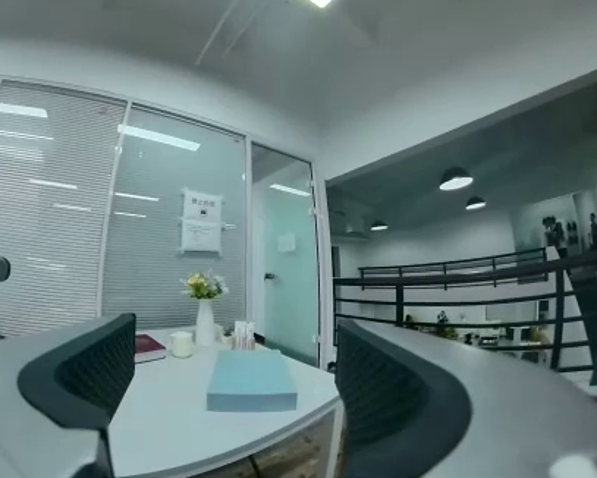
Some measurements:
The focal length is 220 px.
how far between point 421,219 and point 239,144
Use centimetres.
515.4

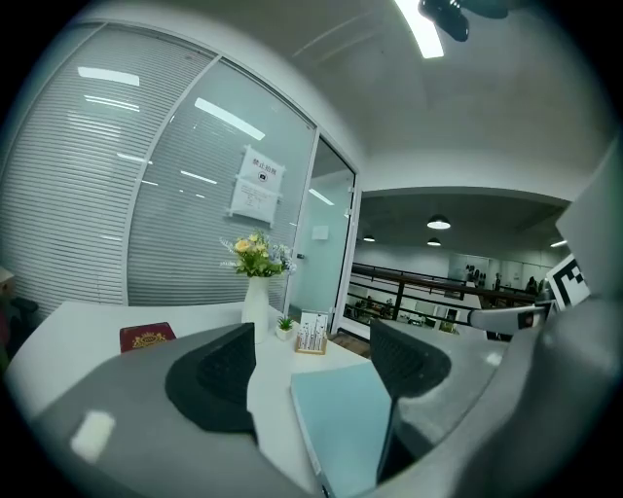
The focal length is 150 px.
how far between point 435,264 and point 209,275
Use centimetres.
624.6

